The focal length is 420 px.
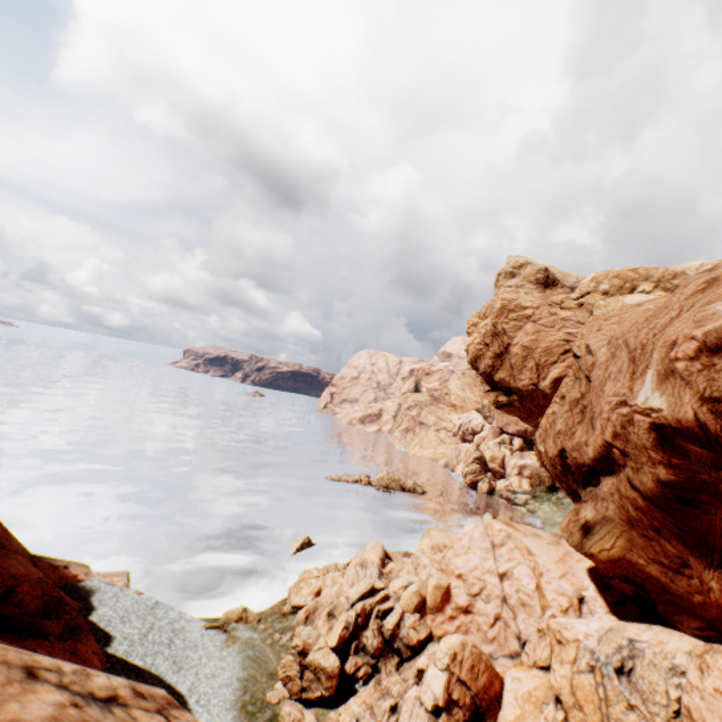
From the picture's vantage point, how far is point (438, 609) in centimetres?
2729

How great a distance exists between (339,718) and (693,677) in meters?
16.4

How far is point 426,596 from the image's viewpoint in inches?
1094

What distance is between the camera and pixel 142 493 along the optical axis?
51885mm

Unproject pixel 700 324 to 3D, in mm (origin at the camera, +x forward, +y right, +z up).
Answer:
(13865, 11702, 1247)

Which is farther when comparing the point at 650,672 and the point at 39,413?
the point at 39,413

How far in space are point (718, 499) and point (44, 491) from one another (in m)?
57.1

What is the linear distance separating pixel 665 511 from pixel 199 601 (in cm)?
3139

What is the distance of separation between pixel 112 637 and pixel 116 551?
1484 centimetres

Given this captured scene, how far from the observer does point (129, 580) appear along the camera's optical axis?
33775mm

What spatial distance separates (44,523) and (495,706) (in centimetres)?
4014

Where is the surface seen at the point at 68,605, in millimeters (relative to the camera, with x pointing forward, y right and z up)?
(23385, -15035, -12670)

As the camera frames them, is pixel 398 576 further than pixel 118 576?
No

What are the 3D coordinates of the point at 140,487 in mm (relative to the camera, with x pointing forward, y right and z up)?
(53387, -26333, -15227)

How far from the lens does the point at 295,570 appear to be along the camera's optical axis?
39.8m

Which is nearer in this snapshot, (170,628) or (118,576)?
(170,628)

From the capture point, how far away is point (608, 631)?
1939 centimetres

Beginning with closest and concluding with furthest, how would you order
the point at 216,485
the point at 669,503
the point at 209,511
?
the point at 669,503
the point at 209,511
the point at 216,485

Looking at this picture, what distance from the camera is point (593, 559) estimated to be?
65.3 feet

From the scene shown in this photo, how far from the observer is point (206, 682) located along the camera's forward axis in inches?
934

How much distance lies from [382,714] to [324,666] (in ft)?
12.5

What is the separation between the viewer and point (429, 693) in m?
21.0

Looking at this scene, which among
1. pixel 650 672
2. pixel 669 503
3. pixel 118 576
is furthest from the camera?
pixel 118 576
